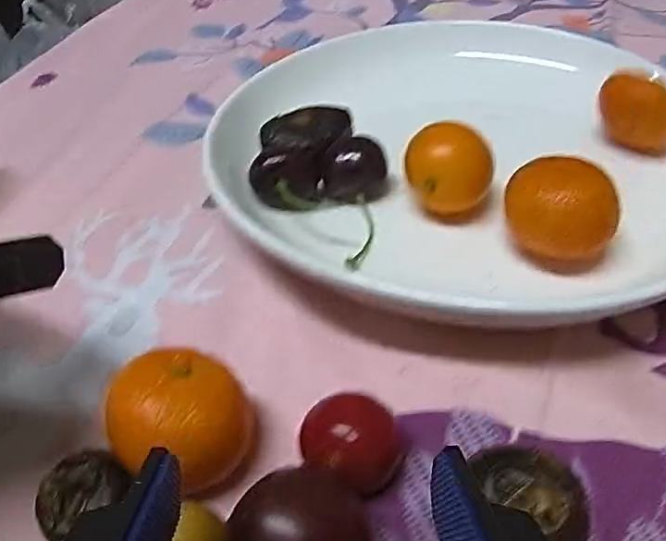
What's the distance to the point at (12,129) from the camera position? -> I'd say 15.1in.
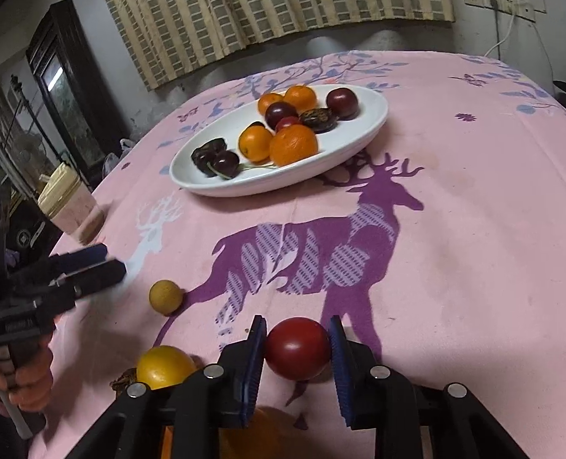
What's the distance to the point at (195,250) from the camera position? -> I'd say 8.5in.
